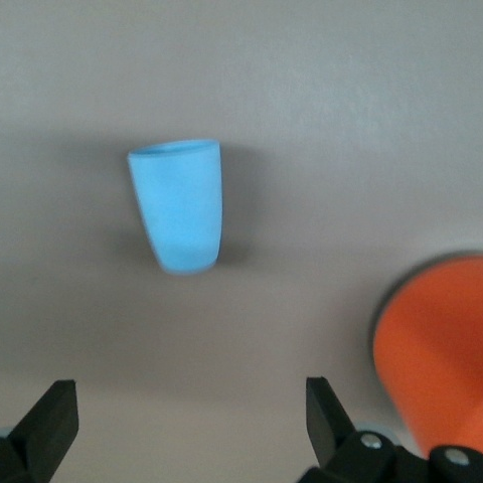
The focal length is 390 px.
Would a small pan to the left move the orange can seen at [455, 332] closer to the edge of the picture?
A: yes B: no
A
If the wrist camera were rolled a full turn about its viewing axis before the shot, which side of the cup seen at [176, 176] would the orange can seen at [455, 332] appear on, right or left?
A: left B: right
B
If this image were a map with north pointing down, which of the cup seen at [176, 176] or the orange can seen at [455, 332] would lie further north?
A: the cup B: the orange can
B
